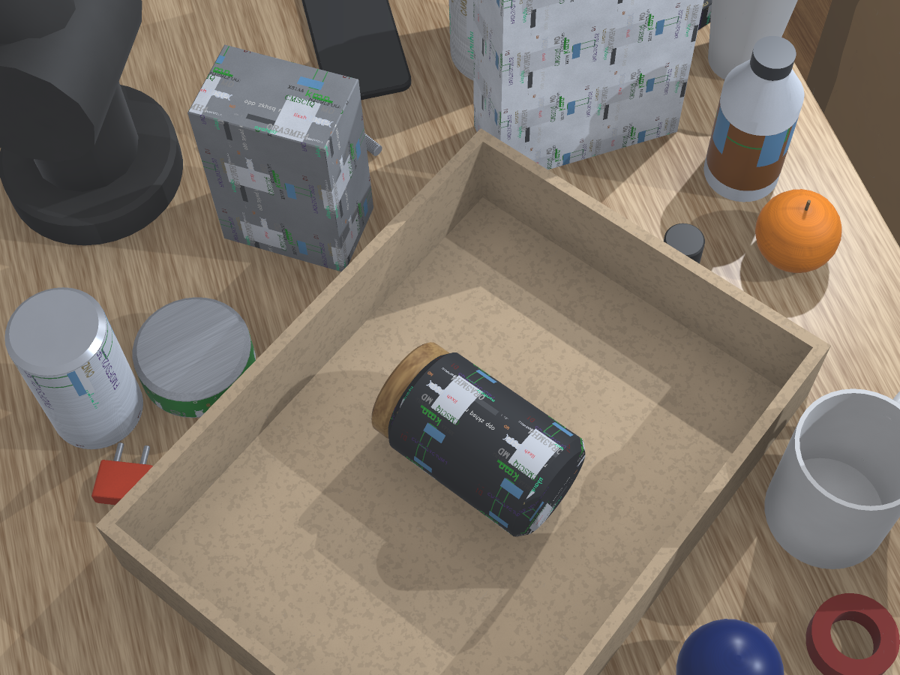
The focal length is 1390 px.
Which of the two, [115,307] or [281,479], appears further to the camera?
[115,307]

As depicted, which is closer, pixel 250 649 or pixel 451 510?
pixel 250 649

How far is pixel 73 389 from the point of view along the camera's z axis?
2.981ft

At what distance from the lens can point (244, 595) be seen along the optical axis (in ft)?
3.064

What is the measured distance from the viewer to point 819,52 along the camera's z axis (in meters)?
1.608

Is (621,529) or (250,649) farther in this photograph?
(621,529)

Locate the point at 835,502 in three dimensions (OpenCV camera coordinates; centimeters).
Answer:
(23.6, 10.1, 85.0)

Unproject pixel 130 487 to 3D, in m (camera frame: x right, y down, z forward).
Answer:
(-0.222, 0.104, 0.962)

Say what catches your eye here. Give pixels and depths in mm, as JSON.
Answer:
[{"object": "charger", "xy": [118, 477], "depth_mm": 966}]

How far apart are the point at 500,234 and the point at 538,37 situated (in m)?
0.171

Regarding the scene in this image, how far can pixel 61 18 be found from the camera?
36.54 inches

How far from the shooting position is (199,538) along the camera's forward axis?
95.4cm

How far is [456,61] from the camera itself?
1.141 meters

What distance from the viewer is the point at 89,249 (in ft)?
3.527

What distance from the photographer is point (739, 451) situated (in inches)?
35.44

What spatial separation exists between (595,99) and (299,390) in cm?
31.1

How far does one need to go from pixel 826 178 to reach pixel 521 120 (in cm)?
25.4

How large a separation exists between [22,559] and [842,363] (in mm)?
600
